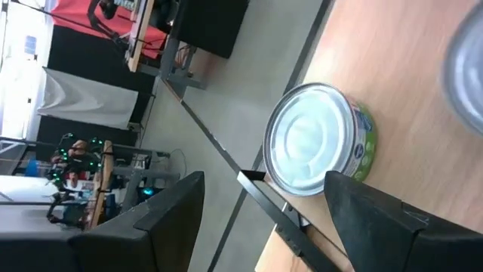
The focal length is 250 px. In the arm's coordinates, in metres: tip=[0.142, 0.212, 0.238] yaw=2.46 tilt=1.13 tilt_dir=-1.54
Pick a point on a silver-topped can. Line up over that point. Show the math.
Silver-topped can: at (313, 140)
Spot straight below the gripper: (379, 200)
Gap right in the image ~ -0.019 m
Gap up in the image ~ 0.041 m
Image right, in the arm's axes = (cos(yaw), sin(yaw)) = (cos(2.46), sin(2.46)) = (-0.777, 0.630)
Image up, in the arm's axes = (-sin(yaw), cos(yaw)) = (-0.630, -0.777)
Move = gap right * image right + gap up * image up = -0.019 * (-0.777, 0.630) + 0.041 * (-0.630, -0.777) = (-0.011, -0.044) m
New position = tip + move = (0.142, 0.212) + (-0.011, -0.044) = (0.131, 0.168) m
Length of the move = sqrt((-0.011)**2 + (-0.044)**2) = 0.045 m
Lined up to begin with (within 0.02 m)? 0.045 >= 0.02, so no
